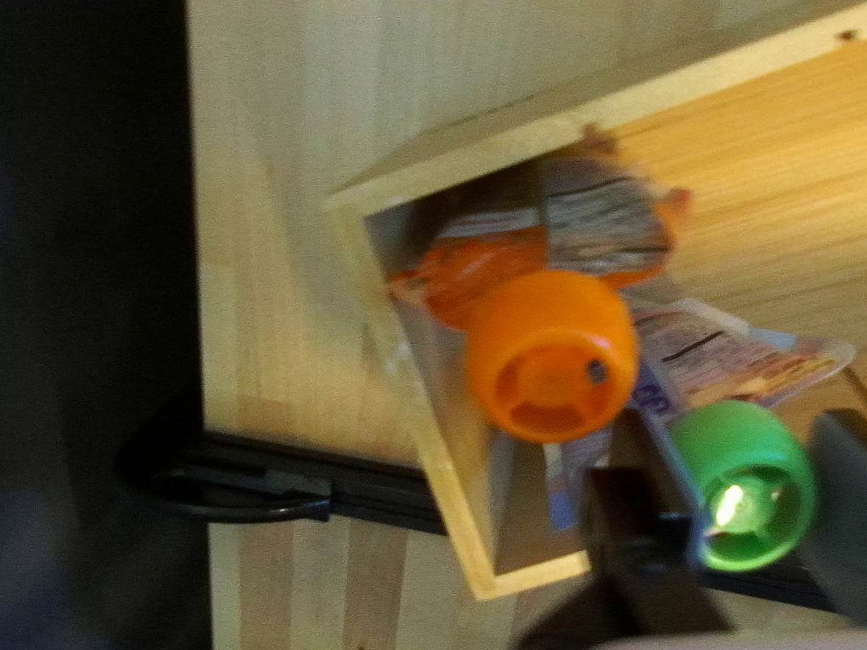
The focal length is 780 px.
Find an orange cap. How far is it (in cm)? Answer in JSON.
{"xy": [553, 351], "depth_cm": 14.2}
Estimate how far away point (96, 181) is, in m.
0.487
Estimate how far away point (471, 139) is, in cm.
19.9
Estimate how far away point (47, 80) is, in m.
0.436
